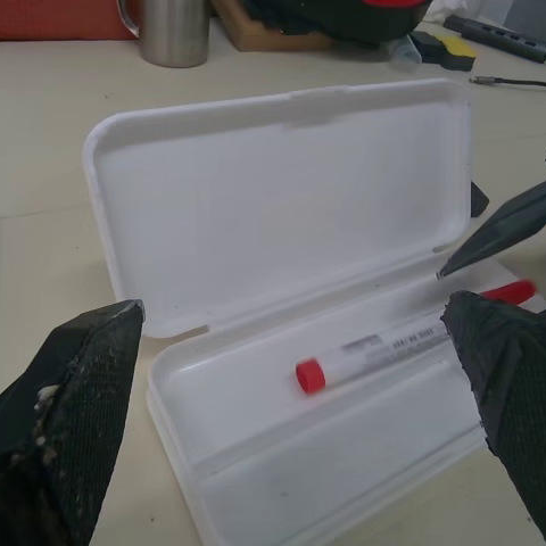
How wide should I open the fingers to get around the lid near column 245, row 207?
9.9 cm
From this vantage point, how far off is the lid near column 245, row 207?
20.1 cm
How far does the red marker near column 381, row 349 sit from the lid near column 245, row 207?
9.7 cm
